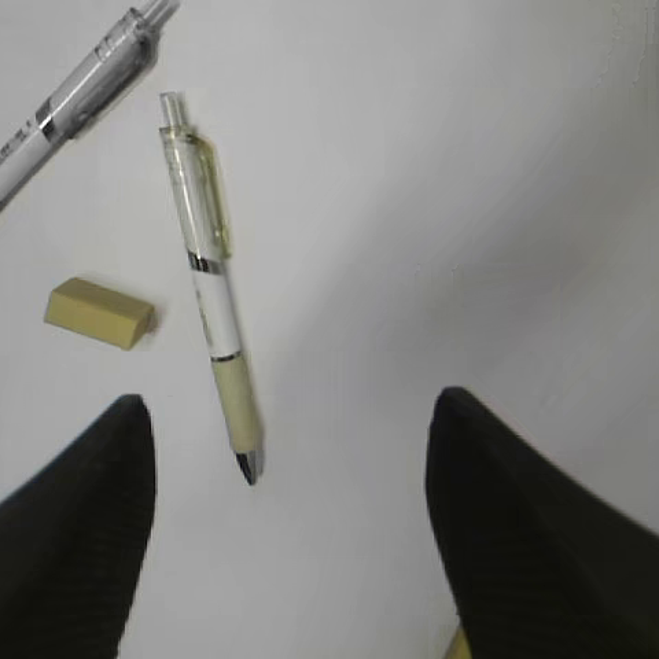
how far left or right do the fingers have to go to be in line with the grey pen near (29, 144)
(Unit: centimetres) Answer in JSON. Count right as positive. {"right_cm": -8.6}
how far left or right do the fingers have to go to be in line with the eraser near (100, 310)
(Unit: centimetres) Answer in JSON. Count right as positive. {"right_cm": -6.4}
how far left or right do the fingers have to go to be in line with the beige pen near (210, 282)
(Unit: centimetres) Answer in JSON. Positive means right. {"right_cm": -2.7}
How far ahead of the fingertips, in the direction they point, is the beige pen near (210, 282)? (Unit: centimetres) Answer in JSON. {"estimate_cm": 12.2}
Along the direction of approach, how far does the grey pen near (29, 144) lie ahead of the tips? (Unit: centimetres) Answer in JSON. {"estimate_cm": 13.4}
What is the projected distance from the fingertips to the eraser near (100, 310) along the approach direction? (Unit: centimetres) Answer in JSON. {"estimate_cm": 11.3}
